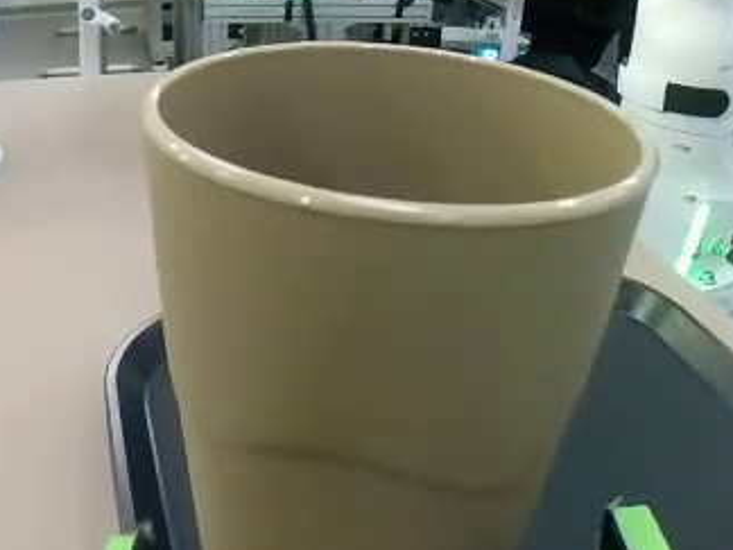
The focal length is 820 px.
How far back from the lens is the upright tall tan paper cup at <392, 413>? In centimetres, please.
Approximately 11.4 cm.

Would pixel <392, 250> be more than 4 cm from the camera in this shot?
yes

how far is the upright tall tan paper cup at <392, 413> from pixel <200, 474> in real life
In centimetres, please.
I get 5.0 cm.

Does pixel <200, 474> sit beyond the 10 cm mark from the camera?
yes

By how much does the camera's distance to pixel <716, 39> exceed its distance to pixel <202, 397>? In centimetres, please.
Looks like 49.2 cm.

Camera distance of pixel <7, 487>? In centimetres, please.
Pixel <7, 487> sits about 25.8 cm away.

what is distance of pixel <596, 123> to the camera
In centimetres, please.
Pixel <596, 123> sits about 14.9 cm away.

